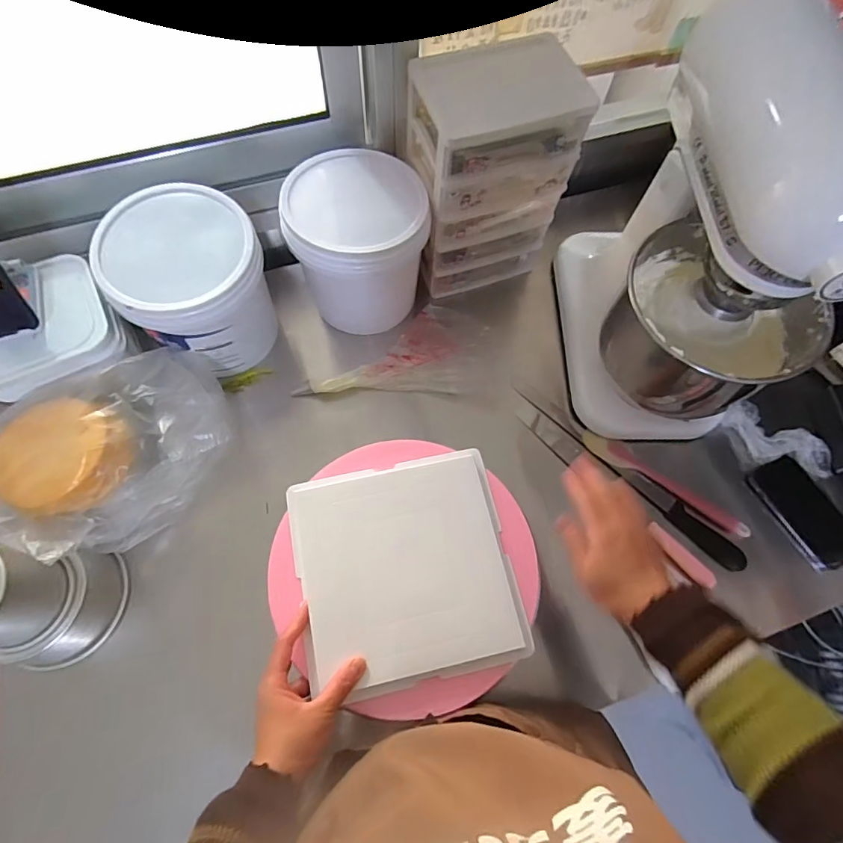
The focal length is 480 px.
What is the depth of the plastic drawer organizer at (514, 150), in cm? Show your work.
Endpoints: (503, 41), (503, 281)
Real span: about 35.7 cm
Apparent span = 281 - 41 = 240 px
Depth = focal length * real span / apparent span = 480 * 35.7 / 240 = 71.4 cm
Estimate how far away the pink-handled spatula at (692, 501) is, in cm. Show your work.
Endpoints: (583, 434), (750, 534)
Real span: about 28.7 cm
Apparent span = sqrt((750 - 583)^2 + (534 - 434)^2) = 195 px
Depth = focal length * real span / apparent span = 480 * 28.7 / 195 = 70.6 cm
